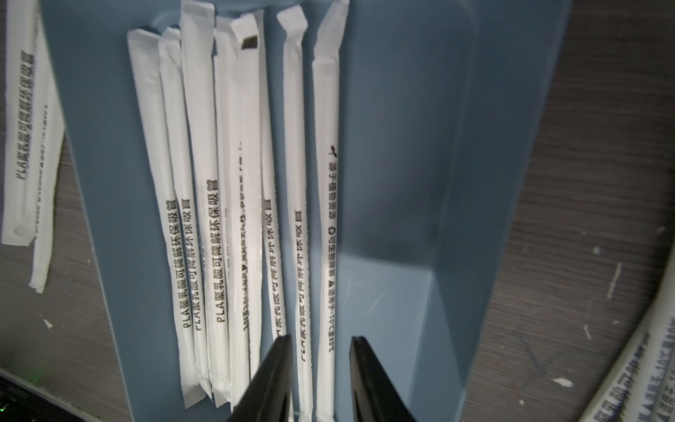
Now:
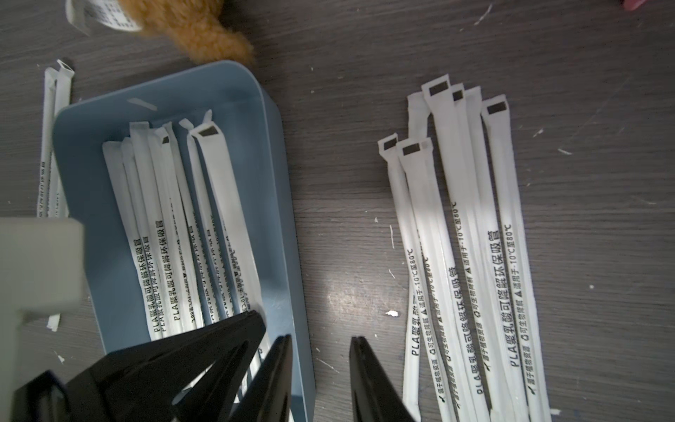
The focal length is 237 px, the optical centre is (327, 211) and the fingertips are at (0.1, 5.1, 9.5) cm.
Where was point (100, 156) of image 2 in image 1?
[123, 54]
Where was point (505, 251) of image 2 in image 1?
out of view
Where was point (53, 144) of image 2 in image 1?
[40, 13]
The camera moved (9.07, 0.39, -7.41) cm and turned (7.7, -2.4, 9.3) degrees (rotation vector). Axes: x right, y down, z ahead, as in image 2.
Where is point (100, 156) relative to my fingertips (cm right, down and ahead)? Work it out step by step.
Same point in image 1: (123, 54)
Lens distortion: small
Without the rotation = (123, 54) rotated by (-7.7, 2.4, -9.3) degrees = (134, 130)
Shift in x = 134 − 100 = 34 px
Pixels from centre = 134 − 327 = -193 px
Depth = (focal length × move right − pixels from centre × move ahead) / shift = (237 × 9.07 − (-193) × (-7.41)) / 34 = (2149.59 − 1430.13) / 34 = 719.46 / 34 = 21.2 cm
Right of the camera ≈ -20.4 cm
Down from the camera ≈ -4.6 cm
Offset = (right, down, depth) − fingertips = (-20.4, -4.6, 21.2) − (0.1, 5.1, 9.5) = (-20.5, -9.7, 11.7) cm
Between the fingers? no
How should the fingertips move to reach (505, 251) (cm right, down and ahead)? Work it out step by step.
Same point in image 1: out of view, so can't triangulate
Estimated depth ≈ 15.0 cm
Right of the camera = (x − centre x) × depth / focal length = (505 − 327) × 15.0 / 237 = 11.3 cm
Down from the camera = (y − centre y) × depth / focal length = (251 − 211) × 15.0 / 237 = 2.5 cm
Offset = (right, down, depth) − fingertips = (11.3, 2.5, 15.0) − (0.1, 5.1, 9.5) = (11.2, -2.6, 5.5) cm
Between the fingers? no
